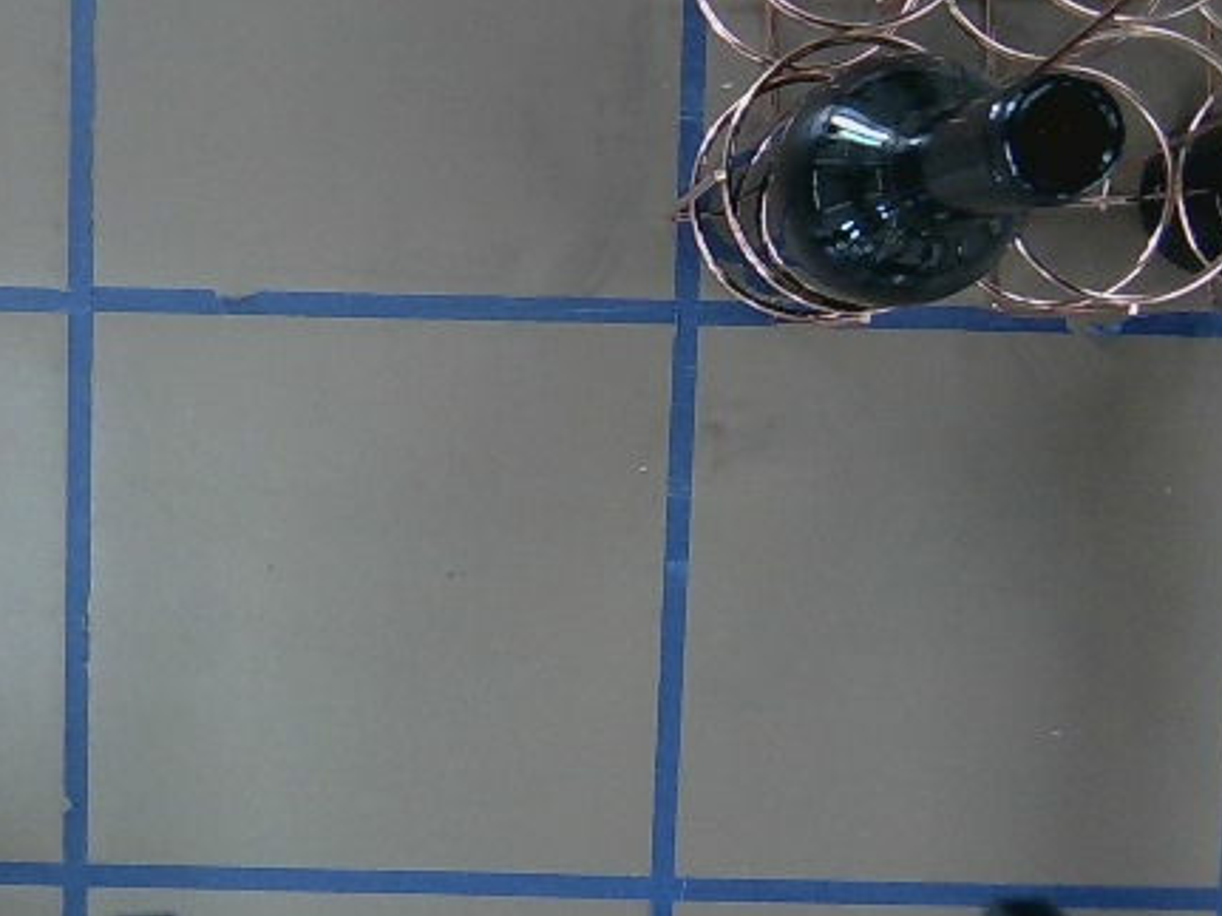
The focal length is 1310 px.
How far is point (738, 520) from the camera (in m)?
0.535
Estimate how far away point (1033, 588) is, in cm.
53.7
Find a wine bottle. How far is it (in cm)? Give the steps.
Location: (900, 180)
Edges: (851, 68), (1002, 248)
Size in the image = √((1002 − 851)² + (248 − 68)²) = 235 px
Physical size ≈ 6.6 cm
Distance = focal length × physical size ÷ size in the image = 1310 × 6.6 ÷ 235 = 36.8 cm
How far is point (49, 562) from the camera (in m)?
0.536
